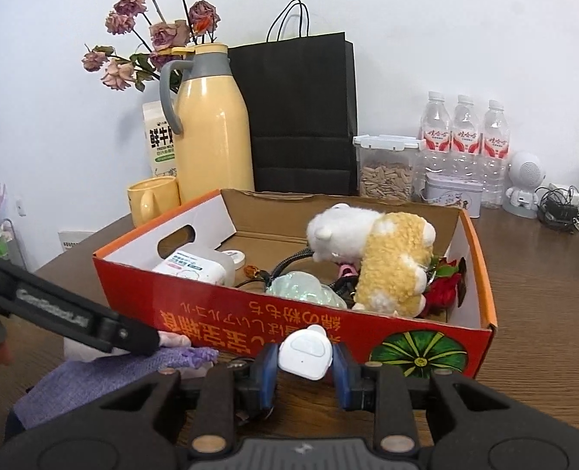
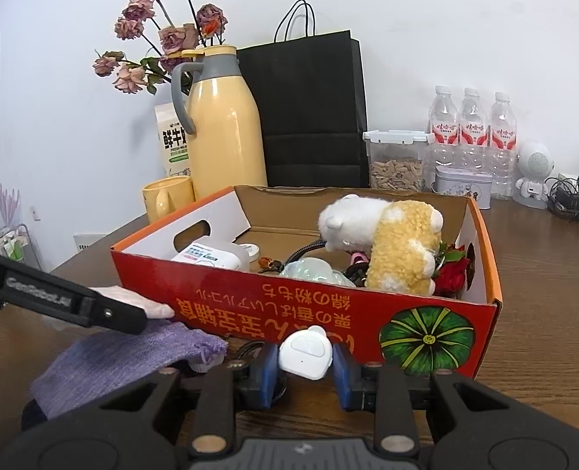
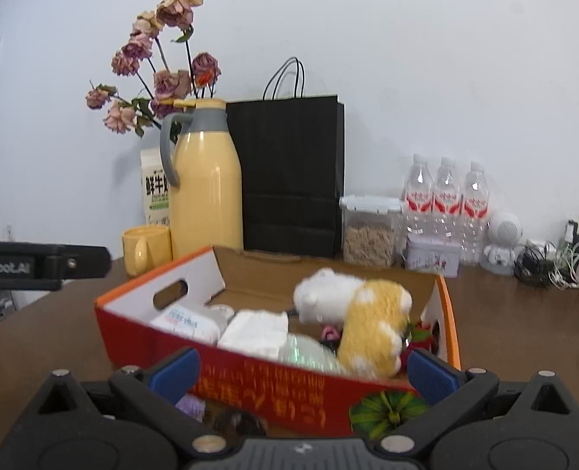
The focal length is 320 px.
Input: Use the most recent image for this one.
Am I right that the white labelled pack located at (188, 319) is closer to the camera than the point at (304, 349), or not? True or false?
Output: False.
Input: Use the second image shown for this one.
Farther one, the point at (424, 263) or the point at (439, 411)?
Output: The point at (424, 263).
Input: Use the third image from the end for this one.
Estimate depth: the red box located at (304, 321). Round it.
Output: 7 inches.
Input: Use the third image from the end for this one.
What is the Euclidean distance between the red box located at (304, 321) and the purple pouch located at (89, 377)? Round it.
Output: 6 inches.
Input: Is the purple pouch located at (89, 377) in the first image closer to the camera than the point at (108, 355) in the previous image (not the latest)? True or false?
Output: True.
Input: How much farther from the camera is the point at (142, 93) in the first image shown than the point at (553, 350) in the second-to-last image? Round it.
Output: 24 inches.
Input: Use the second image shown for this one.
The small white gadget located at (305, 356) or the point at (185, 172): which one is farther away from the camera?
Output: The point at (185, 172).
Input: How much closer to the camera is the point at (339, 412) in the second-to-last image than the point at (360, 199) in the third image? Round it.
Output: 18 inches.
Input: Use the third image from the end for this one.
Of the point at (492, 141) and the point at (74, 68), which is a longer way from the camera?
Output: The point at (74, 68).
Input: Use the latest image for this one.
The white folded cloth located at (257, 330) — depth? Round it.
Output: 13 inches.
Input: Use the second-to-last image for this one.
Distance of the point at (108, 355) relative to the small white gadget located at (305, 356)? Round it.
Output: 6 inches.
